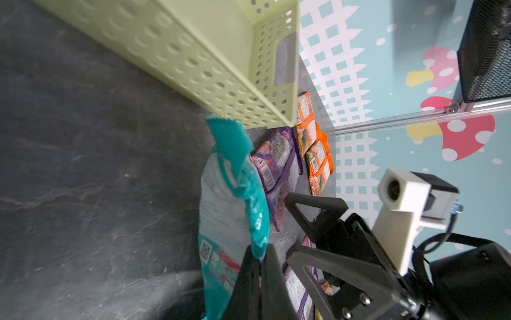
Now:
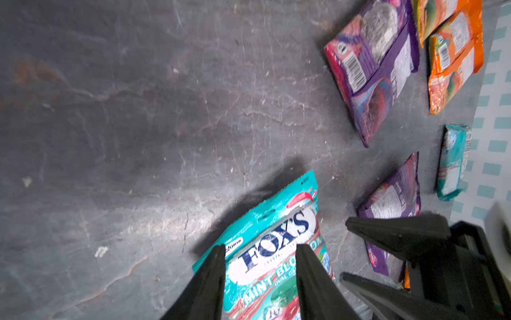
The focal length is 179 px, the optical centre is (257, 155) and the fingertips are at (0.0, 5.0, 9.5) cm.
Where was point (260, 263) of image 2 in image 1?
out of view
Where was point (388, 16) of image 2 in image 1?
[284, 144]
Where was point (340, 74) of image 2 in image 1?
[258, 178]
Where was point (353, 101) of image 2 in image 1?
[268, 197]
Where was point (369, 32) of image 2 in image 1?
[275, 152]
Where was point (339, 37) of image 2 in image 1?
[257, 154]
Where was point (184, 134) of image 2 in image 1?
[120, 236]
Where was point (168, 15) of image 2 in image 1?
[131, 130]
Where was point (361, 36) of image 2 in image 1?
[270, 154]
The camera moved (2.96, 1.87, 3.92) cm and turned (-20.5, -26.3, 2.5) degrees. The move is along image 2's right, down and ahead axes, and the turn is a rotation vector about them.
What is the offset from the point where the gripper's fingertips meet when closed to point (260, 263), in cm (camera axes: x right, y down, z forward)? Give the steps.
Match in image 1: out of view, so can't triangulate
Estimated depth: about 16.3 cm
Right of the camera: about 0.3 cm
Down from the camera: about 9.2 cm
From the fingertips = (right, down, depth) - fingertips = (0.3, 9.2, 16.3) - (0.0, 5.0, 9.5) = (0.3, 4.2, 6.8) cm
Between the fingers? no
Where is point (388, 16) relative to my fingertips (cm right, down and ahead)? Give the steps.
Match in image 1: (284, 144)
Lens distortion: small, but non-square pixels can throw off triangulation
Estimated depth: about 20.0 cm
Right of the camera: about 14.6 cm
Down from the camera: about -14.6 cm
From the fingertips = (right, down, depth) - fingertips = (14.6, -14.6, 20.0) - (0.0, 5.0, 9.5) = (14.6, -19.6, 10.5) cm
Between the fingers? no
